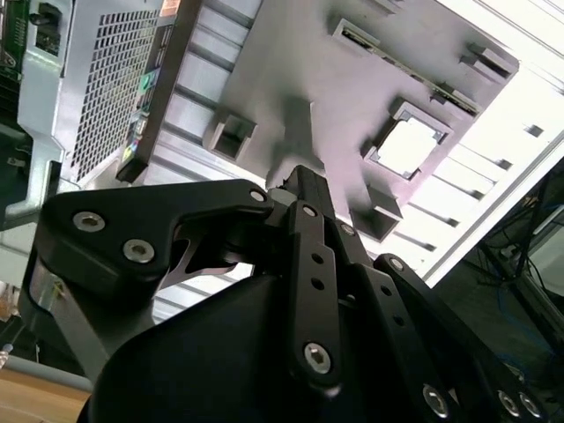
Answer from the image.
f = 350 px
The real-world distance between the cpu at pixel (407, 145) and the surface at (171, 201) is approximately 10.9 inches.
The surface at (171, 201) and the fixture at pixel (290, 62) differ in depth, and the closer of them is the surface at (171, 201).
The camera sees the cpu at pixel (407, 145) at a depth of 12.7 inches.
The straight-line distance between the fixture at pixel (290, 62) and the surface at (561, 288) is 62.3 inches.
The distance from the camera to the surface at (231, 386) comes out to 2.4 inches.
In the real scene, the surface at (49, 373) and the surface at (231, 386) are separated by 41.1 inches, point to point.
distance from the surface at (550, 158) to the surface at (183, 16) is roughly 14.5 inches
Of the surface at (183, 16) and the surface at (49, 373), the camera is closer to the surface at (183, 16).
